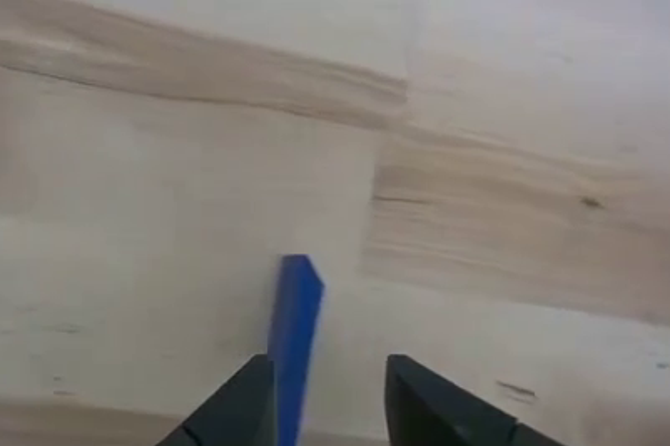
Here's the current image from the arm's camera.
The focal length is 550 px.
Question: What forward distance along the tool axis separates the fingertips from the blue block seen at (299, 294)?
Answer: 3 cm.

